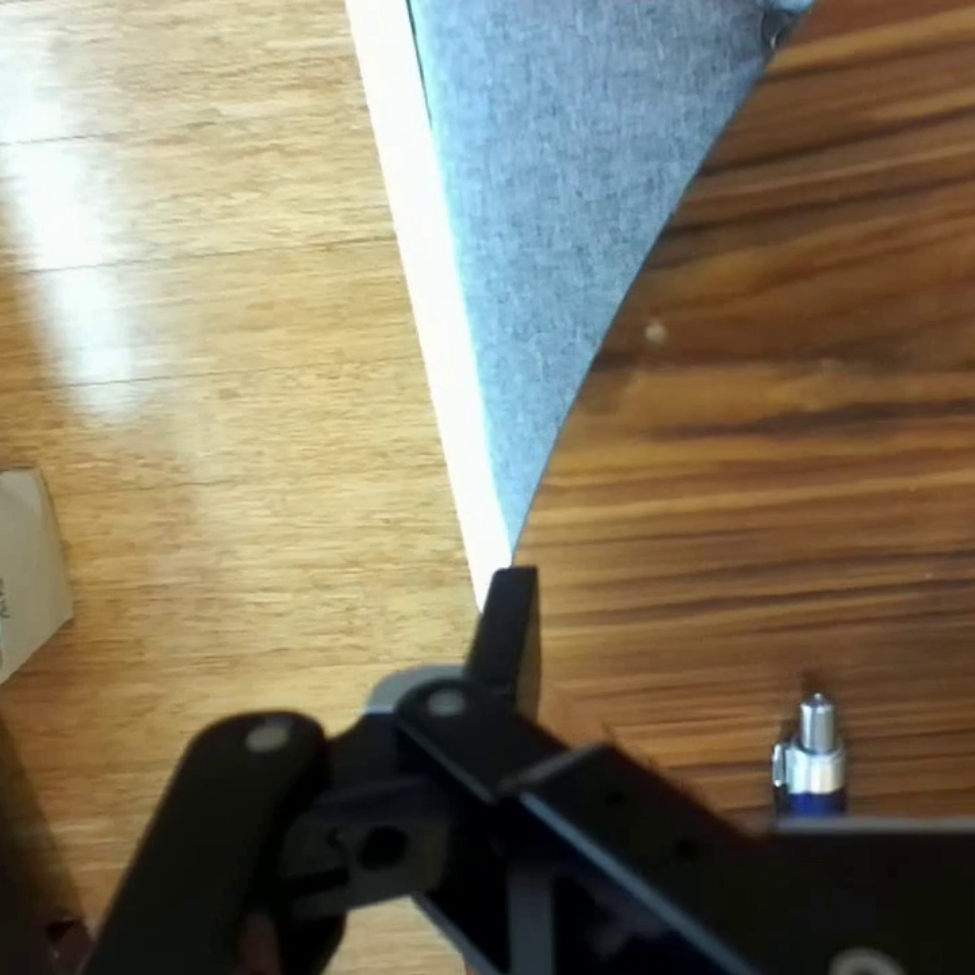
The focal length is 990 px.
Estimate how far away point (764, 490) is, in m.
0.20
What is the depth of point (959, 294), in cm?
18.2
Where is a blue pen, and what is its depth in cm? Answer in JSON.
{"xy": [811, 749], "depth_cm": 21.5}
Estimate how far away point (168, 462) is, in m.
1.20
